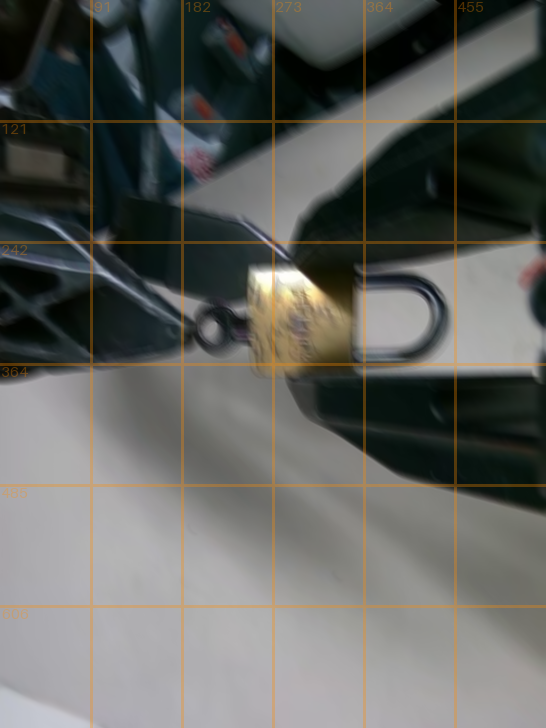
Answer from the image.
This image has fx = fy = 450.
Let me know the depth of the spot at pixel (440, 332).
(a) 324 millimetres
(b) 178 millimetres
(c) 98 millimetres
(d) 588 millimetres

(c) 98 millimetres

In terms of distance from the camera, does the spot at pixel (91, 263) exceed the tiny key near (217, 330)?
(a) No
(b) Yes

(a) No

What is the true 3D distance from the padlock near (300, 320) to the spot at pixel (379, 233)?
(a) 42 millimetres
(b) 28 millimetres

(b) 28 millimetres

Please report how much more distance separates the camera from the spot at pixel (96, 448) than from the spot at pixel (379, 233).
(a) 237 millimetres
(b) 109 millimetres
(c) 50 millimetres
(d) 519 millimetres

(a) 237 millimetres

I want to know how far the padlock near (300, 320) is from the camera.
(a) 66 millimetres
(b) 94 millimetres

(b) 94 millimetres

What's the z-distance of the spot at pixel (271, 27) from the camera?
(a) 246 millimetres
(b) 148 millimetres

(a) 246 millimetres

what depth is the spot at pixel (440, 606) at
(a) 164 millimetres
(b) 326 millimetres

(a) 164 millimetres

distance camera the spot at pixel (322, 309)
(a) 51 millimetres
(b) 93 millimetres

(b) 93 millimetres

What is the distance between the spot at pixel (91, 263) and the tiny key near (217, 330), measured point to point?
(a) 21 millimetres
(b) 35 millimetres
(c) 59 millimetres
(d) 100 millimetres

(b) 35 millimetres

